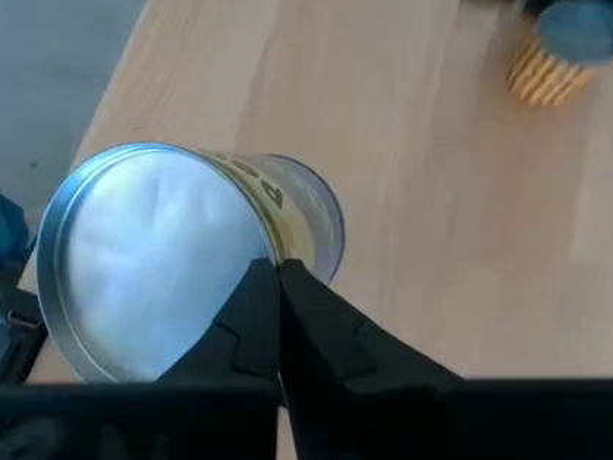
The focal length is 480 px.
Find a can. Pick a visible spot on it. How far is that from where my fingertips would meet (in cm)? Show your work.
Where the fingertips would meet: at (282, 280), depth ≈ 10.9 cm
Can: at (572, 46), depth ≈ 37.1 cm
Forward = object depth - fingertip depth = 37.1 - 10.9 = 26.2 cm
Right of the fingertips ≈ 25.5 cm
Down from the fingertips ≈ -14.0 cm
Total distance = √(forward² + right² + down²) = √(26.2² + 25.5² + (-14.0)²) = 39.1 cm
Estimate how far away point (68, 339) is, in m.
0.126
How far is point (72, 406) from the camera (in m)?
0.034
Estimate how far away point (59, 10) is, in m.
1.568
